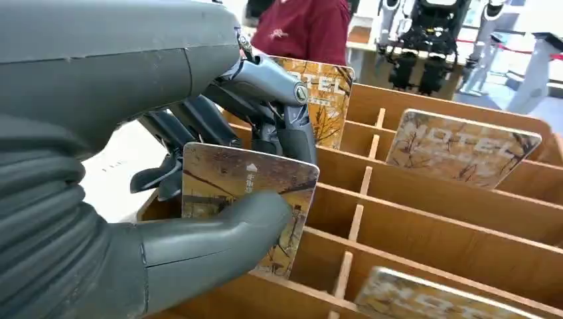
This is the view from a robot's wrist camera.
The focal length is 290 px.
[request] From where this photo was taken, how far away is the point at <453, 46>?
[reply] About 1679 mm
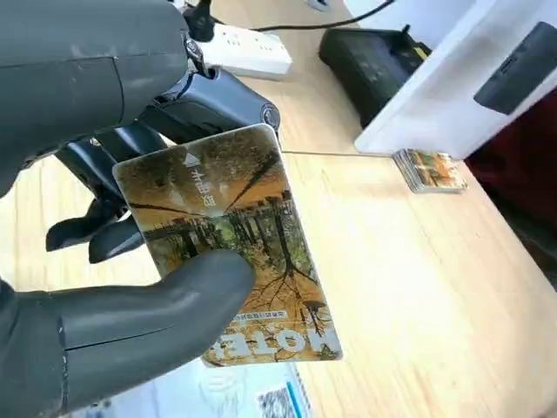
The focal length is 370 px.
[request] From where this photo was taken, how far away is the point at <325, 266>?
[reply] About 324 mm
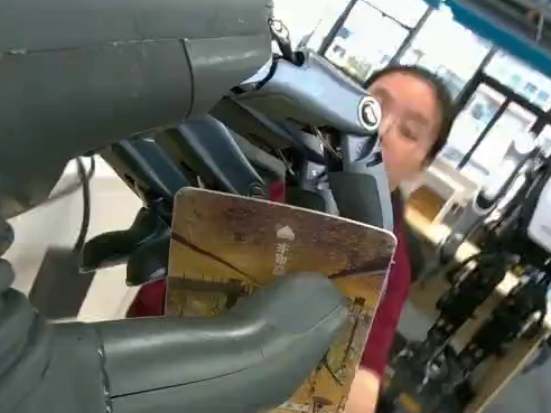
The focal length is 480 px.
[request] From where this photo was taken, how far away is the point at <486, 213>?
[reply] About 1767 mm
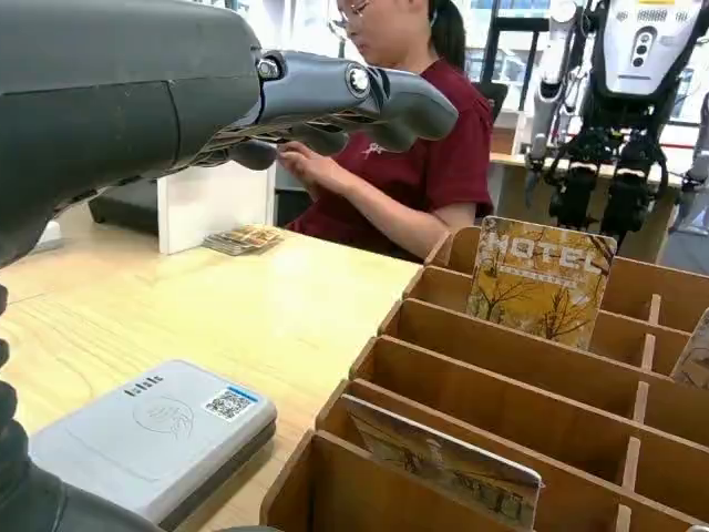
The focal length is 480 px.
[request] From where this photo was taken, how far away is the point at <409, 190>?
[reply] About 842 mm
